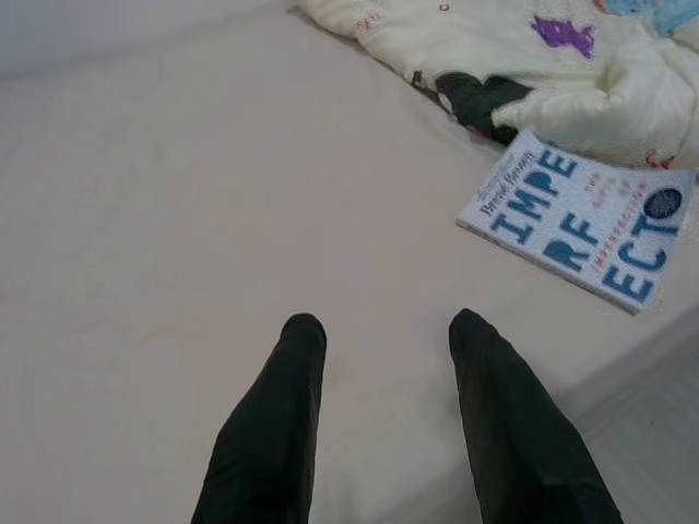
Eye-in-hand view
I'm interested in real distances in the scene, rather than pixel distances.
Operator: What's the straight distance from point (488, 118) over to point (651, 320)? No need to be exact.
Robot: approximately 29 cm
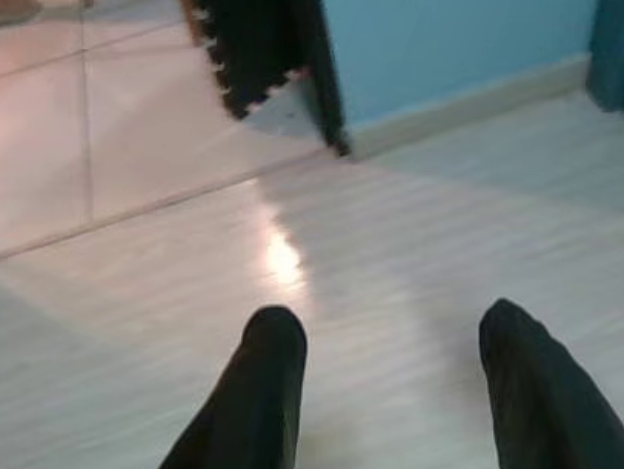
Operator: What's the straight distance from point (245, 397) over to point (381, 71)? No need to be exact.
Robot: approximately 84 cm
